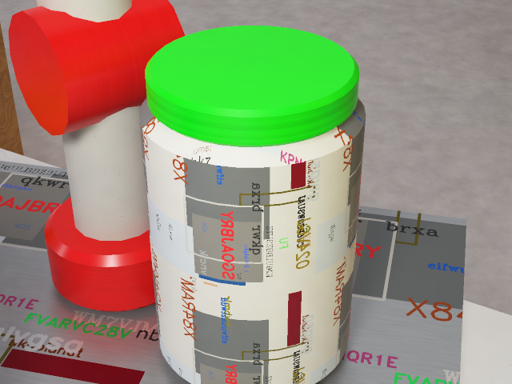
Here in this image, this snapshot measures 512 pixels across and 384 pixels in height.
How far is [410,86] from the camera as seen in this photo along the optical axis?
2.405m

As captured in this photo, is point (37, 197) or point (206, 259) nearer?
point (206, 259)

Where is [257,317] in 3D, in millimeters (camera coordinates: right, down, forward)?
(0, 50, 332)

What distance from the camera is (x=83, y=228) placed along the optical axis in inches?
15.97

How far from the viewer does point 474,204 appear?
6.198 ft

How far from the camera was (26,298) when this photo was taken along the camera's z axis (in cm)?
42.2

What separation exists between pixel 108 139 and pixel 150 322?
0.094 meters

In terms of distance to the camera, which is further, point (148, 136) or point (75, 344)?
point (75, 344)

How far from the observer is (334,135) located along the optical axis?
30.7 cm

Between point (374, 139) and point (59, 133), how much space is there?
182.6 cm

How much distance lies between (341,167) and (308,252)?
0.117 ft

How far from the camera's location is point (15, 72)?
14.98 inches

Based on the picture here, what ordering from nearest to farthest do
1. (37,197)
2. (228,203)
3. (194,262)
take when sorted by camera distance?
(228,203)
(194,262)
(37,197)

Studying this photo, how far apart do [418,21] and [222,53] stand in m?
2.623

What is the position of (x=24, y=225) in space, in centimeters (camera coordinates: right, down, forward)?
(-13.2, 1.9, 47.7)

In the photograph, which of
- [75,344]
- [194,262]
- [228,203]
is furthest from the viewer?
[75,344]

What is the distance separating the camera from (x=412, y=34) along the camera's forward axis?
2.741 m

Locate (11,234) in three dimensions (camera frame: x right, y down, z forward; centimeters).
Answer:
(-13.7, 2.4, 46.9)

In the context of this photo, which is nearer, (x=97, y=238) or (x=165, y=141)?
(x=165, y=141)

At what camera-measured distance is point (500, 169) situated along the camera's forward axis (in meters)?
2.018

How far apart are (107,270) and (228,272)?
0.095 metres

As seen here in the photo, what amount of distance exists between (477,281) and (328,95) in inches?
56.55

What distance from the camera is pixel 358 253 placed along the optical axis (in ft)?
1.489
